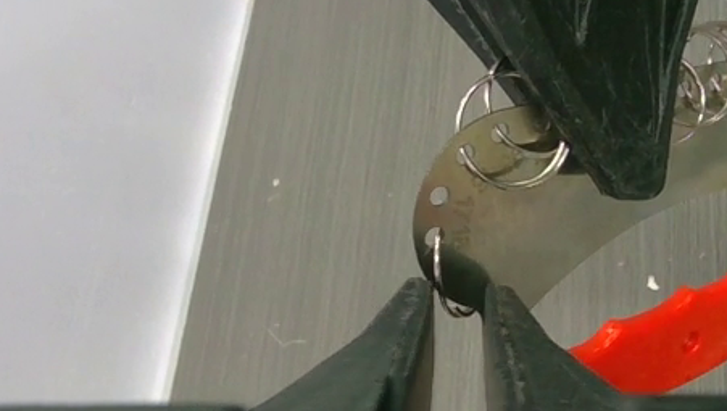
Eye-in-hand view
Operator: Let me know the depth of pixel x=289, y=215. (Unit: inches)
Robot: 28.2in
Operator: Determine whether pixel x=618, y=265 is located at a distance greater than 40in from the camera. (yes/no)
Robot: no
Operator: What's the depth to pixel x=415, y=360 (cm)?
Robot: 10.2cm
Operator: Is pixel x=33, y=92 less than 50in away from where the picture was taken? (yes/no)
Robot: yes
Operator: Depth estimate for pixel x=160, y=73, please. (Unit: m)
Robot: 0.823m
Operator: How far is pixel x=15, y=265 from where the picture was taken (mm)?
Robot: 696mm
